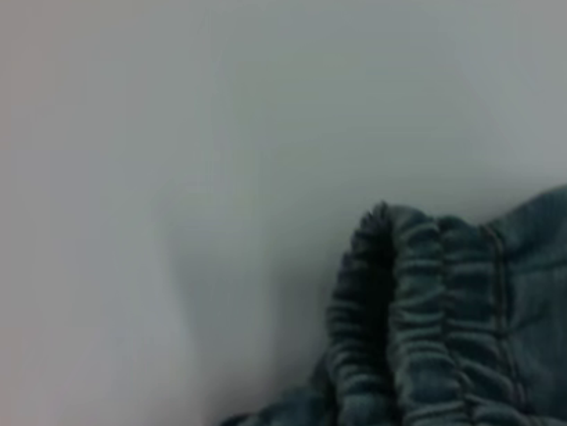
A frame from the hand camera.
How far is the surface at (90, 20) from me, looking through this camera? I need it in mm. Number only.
314

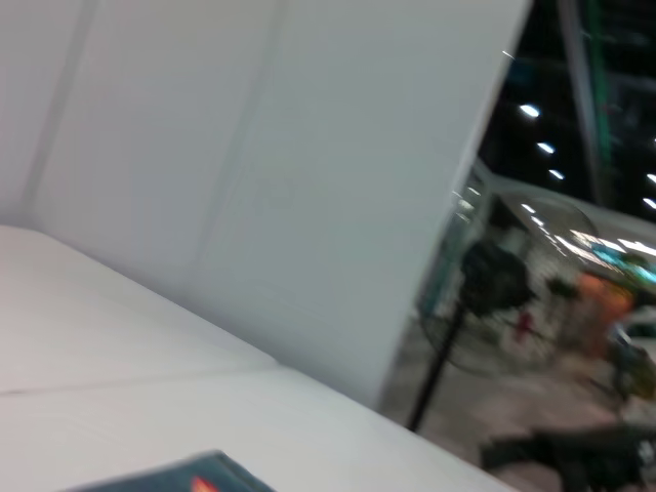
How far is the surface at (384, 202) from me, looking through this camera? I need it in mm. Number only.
946

